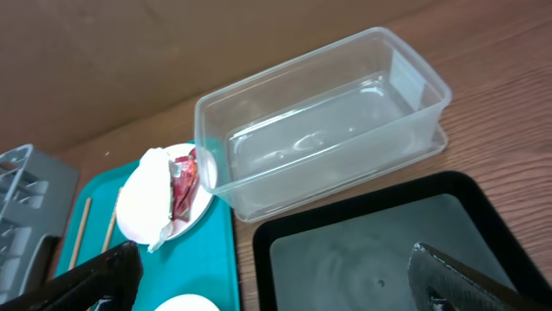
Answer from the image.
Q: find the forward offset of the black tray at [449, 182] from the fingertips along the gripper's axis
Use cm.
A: 22.4
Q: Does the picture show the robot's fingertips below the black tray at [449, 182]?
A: yes
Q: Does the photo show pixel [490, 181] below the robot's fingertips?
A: no
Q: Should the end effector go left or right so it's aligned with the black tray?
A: right
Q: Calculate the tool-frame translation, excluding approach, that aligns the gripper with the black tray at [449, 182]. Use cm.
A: 21.4 right, 10.1 down
